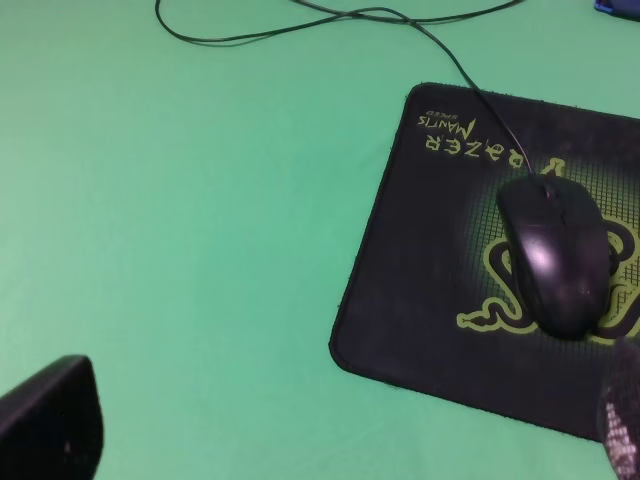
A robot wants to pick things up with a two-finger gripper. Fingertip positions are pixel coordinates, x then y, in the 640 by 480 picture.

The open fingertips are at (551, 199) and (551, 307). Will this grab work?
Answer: No

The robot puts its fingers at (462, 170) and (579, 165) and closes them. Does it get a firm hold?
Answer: No

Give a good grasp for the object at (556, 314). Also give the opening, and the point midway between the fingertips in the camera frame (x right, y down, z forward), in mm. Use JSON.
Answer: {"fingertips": [[484, 255], [616, 255]], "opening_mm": 82, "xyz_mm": [143, 8, 390]}

